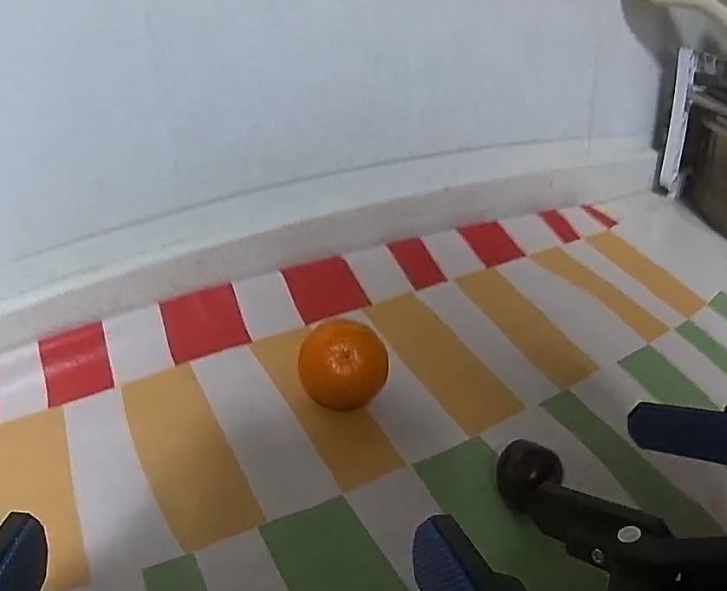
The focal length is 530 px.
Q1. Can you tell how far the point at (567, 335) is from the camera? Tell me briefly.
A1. Its depth is about 300 millimetres.

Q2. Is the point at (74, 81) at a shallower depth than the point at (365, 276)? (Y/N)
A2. Y.

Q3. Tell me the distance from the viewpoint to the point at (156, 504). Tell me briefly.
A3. 190 millimetres or so.

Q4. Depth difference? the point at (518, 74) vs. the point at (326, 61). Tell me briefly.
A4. Looks like 85 millimetres.

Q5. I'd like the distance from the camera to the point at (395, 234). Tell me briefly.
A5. Its depth is about 354 millimetres.

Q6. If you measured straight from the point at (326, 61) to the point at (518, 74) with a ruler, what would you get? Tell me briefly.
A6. 167 millimetres

